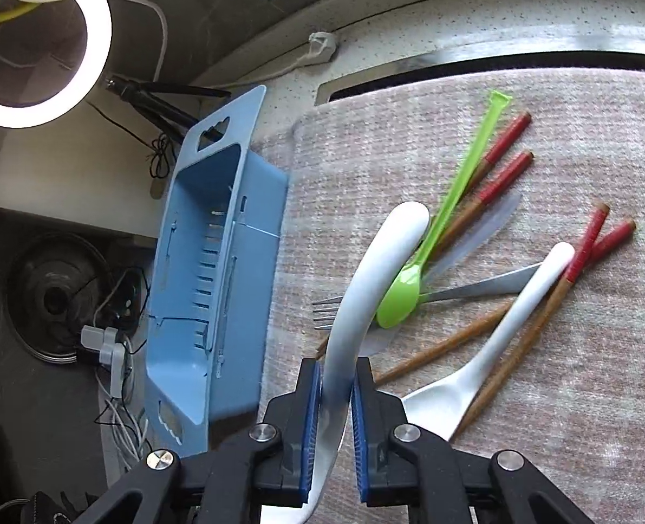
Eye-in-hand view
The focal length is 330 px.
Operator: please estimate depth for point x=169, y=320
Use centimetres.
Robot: Point x=169, y=320 appears at a camera distance of 39.0 centimetres.
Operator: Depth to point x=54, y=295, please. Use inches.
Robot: In camera coordinates, point x=54, y=295 has a depth of 22.1 inches.
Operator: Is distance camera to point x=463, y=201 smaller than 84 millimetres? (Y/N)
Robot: N.
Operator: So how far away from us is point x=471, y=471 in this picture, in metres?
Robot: Measured from the camera, point x=471, y=471 is 0.063 metres away.
